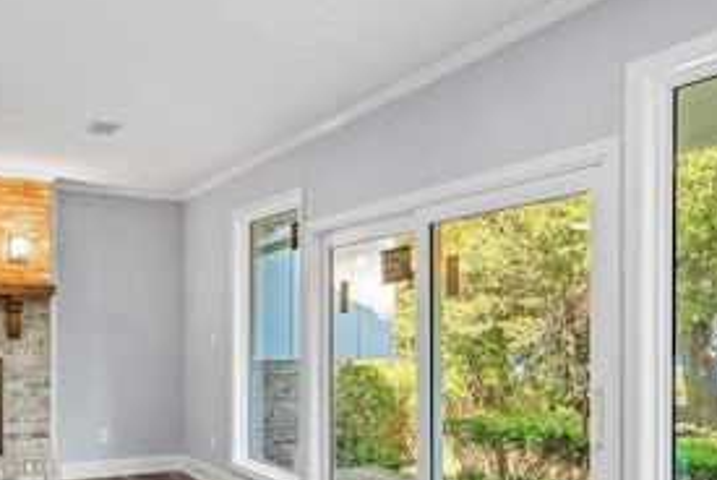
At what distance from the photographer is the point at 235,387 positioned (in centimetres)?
582

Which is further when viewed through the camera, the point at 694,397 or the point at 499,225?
the point at 499,225

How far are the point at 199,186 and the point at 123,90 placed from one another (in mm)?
2532

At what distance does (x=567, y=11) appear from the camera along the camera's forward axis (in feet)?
10.1

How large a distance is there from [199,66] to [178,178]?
2.69 metres

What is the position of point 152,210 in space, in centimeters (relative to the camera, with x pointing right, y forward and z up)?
(-192, 697, 26)

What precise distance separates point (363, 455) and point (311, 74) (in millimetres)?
2175

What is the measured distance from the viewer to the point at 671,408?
2.68m

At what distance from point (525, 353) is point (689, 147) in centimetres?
110

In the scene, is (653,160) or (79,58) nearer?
(653,160)

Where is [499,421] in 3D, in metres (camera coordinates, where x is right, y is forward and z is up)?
(0.64, 3.46, -0.85)

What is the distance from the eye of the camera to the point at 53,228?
633cm

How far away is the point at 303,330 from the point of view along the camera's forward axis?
4.78 m

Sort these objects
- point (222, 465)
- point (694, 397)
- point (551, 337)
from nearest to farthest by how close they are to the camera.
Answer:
point (694, 397) → point (551, 337) → point (222, 465)

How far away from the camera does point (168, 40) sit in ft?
11.3

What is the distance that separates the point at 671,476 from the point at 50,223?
526cm

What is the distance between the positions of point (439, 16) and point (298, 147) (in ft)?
6.55

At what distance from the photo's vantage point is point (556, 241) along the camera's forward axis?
3.24 meters

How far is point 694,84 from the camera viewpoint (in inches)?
108

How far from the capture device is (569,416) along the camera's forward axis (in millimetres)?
3126

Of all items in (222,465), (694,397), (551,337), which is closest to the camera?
(694,397)

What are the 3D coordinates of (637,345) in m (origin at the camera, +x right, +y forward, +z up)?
(0.98, 2.71, -0.38)

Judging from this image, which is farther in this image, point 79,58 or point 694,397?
point 79,58
